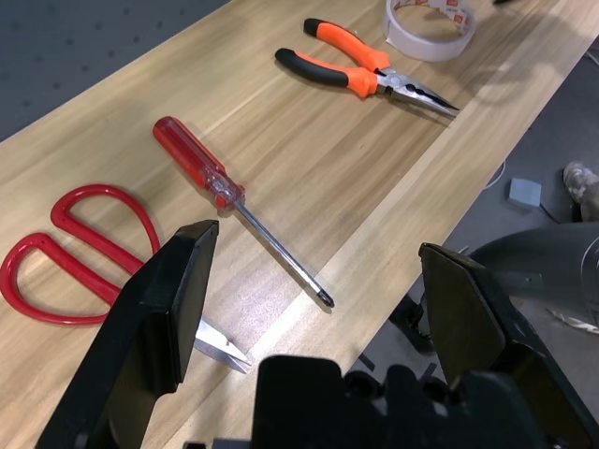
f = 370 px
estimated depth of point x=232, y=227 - 25.6 cm
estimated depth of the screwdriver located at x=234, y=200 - 25.8 cm
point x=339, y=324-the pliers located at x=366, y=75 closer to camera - Point x=339, y=324
